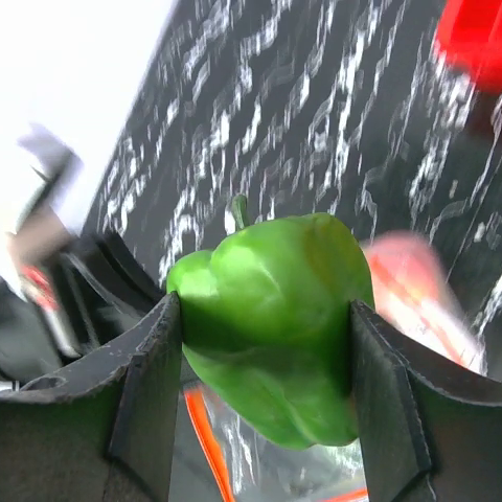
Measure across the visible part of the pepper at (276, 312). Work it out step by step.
Real size ≈ 8.5 cm
Edges: (253, 225), (313, 445)
Size in pixels = √((313 - 253)² + (445 - 225)²) = 228 px
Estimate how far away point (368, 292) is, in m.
0.157
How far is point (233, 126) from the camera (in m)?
0.561
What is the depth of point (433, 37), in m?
0.428
